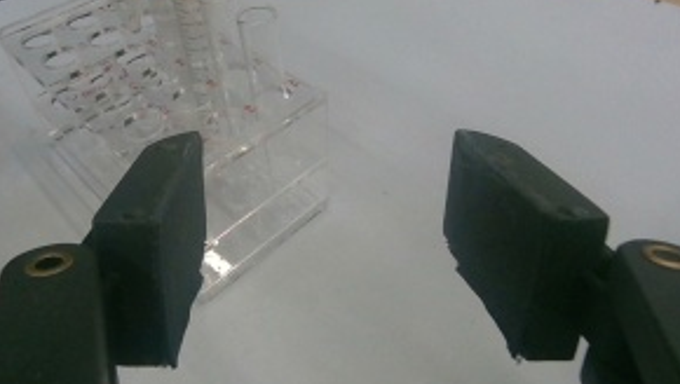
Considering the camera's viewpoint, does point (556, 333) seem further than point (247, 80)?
No

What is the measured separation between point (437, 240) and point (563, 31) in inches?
8.39

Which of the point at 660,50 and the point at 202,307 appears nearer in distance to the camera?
the point at 202,307

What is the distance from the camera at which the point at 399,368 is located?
0.675 feet

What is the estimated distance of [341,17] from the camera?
381mm

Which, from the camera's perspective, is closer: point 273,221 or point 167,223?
point 167,223

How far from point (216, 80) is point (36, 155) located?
143mm

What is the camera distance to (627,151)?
290 mm

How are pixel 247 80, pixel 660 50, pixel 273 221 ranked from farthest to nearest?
pixel 660 50
pixel 273 221
pixel 247 80

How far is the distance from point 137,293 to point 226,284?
158mm

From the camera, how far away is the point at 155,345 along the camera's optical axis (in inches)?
2.98

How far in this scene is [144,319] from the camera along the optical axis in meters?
0.075

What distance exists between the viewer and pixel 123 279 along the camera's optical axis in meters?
0.072

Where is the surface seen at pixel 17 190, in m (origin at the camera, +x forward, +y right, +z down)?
(0.262, -0.176, 0.000)

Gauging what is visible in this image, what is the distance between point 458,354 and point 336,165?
11.6 cm

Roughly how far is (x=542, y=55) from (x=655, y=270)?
310mm

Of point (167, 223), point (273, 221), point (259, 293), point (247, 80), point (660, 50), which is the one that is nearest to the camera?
point (167, 223)

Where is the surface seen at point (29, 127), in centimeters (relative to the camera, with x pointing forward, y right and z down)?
(29.6, -19.2, -4.0)

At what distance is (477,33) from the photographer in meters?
0.366

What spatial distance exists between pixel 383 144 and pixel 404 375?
0.131m

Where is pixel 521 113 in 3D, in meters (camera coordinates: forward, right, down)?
(0.310, 0.106, -0.046)

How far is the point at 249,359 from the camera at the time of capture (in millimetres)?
206

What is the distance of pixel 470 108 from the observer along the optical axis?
0.312 m
